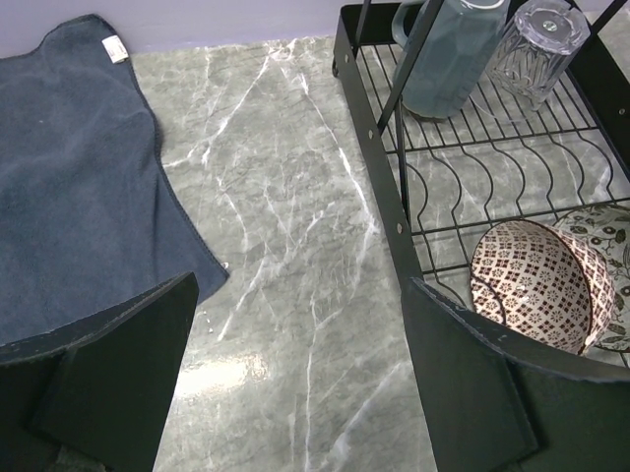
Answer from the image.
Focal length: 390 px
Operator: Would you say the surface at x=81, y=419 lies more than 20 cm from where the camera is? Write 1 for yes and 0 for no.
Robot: 0
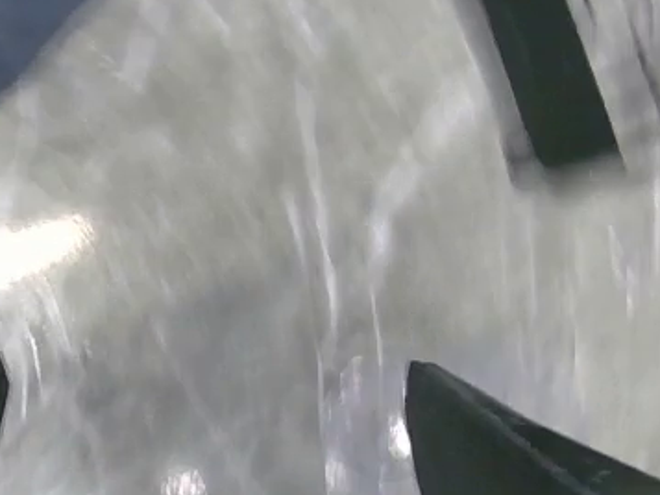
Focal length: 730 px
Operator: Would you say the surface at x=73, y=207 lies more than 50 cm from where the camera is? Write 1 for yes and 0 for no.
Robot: 0
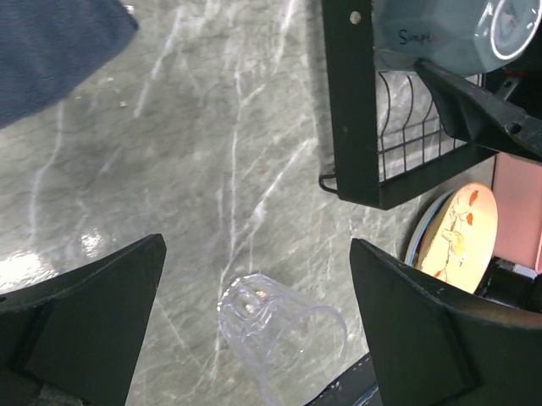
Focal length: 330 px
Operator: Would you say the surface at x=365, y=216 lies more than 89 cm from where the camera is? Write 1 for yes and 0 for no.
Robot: 0
